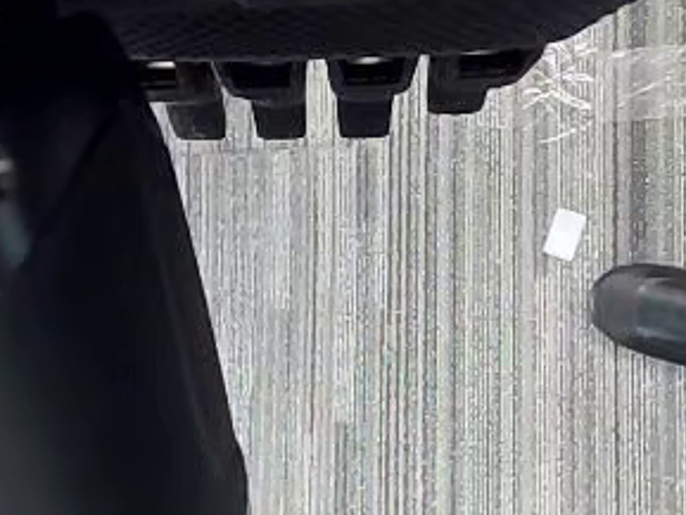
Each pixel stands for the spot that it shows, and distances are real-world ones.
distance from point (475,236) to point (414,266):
59 mm
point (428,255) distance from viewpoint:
633 mm
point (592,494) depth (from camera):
595 mm
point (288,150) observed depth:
667 mm
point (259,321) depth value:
670 mm
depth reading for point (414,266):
636 mm
